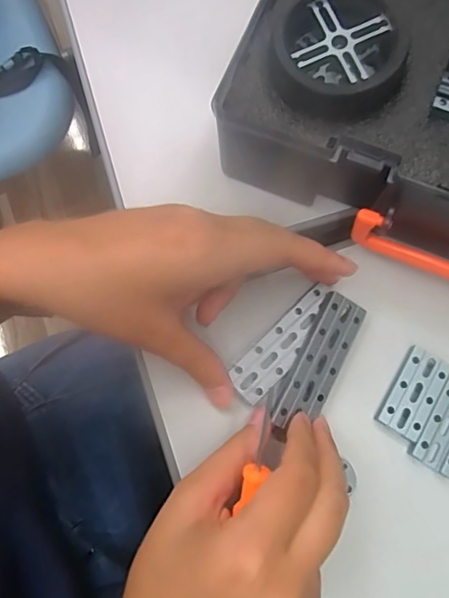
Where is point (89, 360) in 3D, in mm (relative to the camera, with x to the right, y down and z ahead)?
(-122, 55, 444)

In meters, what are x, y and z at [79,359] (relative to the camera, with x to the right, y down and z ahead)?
(-0.131, 0.054, 0.445)

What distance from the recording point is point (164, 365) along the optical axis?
284 mm

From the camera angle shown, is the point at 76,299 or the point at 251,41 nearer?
the point at 76,299

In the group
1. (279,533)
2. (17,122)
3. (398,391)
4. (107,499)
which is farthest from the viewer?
(17,122)

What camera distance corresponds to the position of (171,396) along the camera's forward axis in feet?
0.925

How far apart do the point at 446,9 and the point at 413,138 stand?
0.254 feet

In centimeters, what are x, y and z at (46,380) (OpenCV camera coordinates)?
(-15.7, 7.1, 43.5)

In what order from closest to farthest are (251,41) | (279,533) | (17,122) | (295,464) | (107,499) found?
(279,533) < (295,464) < (251,41) < (107,499) < (17,122)

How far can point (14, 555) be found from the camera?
0.301 metres

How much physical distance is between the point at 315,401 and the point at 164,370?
8.7 centimetres

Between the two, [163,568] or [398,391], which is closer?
[163,568]

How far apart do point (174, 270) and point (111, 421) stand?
0.760 feet

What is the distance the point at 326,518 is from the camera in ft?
0.702

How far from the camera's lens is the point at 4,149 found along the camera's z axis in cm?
61.5

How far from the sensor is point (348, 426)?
0.276 metres

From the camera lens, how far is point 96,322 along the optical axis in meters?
0.232

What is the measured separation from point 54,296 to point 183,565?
12.8cm

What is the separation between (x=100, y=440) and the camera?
41.0cm

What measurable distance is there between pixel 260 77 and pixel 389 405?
0.190m

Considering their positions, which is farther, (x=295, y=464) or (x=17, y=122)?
(x=17, y=122)

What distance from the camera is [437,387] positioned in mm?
275

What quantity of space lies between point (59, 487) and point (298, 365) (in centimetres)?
24.3
